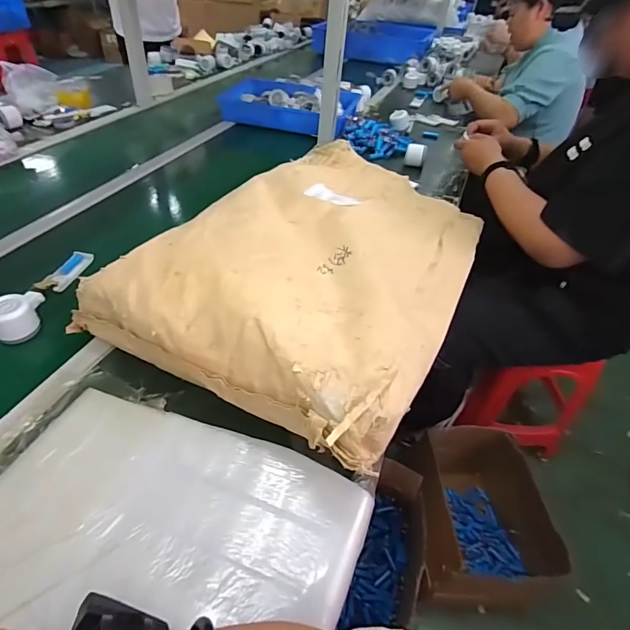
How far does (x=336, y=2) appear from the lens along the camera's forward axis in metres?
0.950

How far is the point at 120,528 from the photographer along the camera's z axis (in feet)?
1.362

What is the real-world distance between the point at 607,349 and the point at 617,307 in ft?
0.374

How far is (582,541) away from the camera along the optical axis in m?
1.222

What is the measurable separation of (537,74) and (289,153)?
0.799 metres

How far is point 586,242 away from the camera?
2.740ft

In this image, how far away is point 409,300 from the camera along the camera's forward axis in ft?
2.114

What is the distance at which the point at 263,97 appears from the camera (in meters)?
1.284

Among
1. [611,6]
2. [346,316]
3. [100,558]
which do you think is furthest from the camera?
[611,6]

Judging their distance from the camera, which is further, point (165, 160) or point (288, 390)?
point (165, 160)

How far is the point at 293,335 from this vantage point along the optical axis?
464 mm

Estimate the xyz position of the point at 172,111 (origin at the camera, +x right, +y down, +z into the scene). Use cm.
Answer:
(-57.4, -82.3, 156.0)

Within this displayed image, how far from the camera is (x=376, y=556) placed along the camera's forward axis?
1015 millimetres

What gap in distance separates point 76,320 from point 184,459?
258 mm

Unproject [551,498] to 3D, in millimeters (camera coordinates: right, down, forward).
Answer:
(731, 569, 1316)

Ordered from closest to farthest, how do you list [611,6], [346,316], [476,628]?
[346,316] < [611,6] < [476,628]

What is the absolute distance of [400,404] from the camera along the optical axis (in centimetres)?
44.6

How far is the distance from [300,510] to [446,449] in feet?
2.809

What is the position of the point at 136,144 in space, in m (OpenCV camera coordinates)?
(-0.656, -0.625, 1.418)

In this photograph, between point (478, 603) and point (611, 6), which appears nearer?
point (611, 6)

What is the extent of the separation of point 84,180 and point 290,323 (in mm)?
1191

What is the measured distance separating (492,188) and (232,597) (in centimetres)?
93.0

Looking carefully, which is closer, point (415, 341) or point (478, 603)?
point (415, 341)
